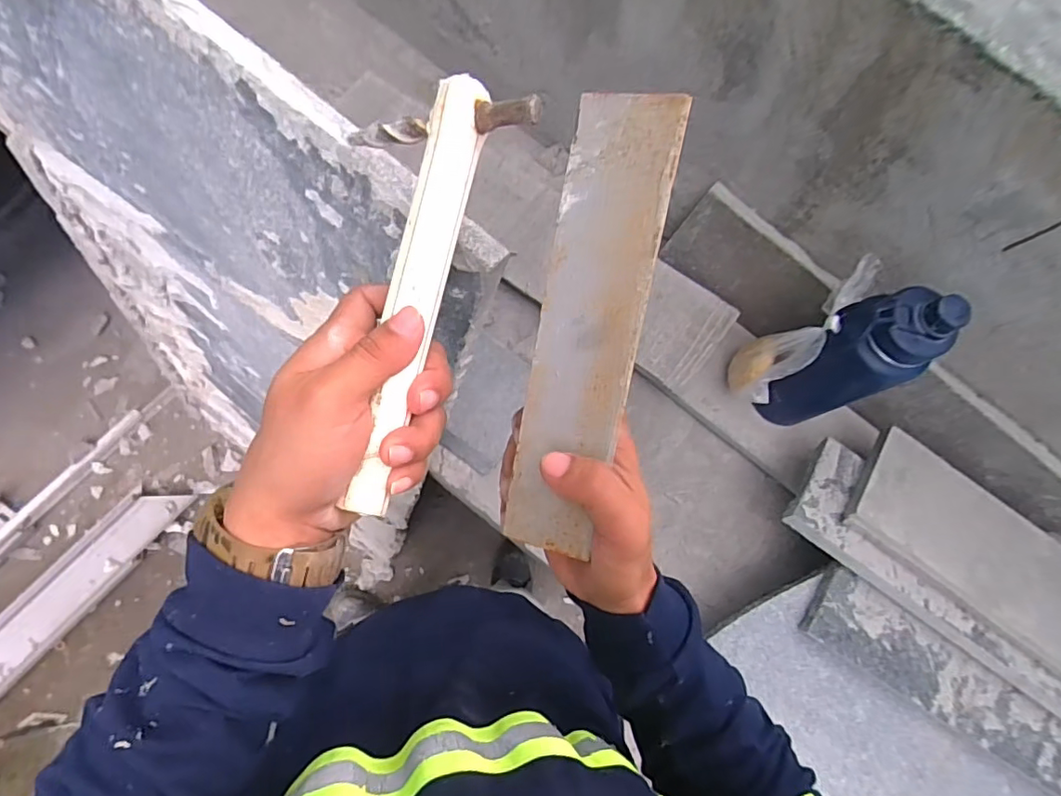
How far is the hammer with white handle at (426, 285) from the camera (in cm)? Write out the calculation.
Edges: (503, 100), (343, 510)
Actual size ≈ 21.8 cm
Size in pixels = √((503 - 343)² + (510 - 100)²) = 440 px
Focal length ≈ 550 px
Distance from the camera = focal length · actual size / size in pixels = 550 · 21.8 / 440 = 27.2 cm
